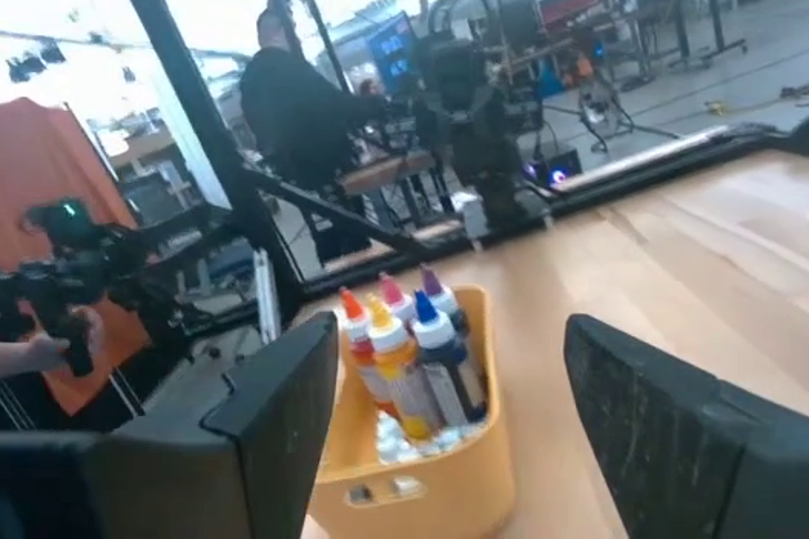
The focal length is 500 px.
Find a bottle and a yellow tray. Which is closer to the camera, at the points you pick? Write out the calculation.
Bottle: at (445, 361), depth ≈ 35.0 cm
Yellow tray: at (456, 507), depth ≈ 26.9 cm
Depths: 26.9 < 35.0
Answer: yellow tray
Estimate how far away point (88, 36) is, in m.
3.774
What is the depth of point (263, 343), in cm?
73.1
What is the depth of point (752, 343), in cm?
35.6
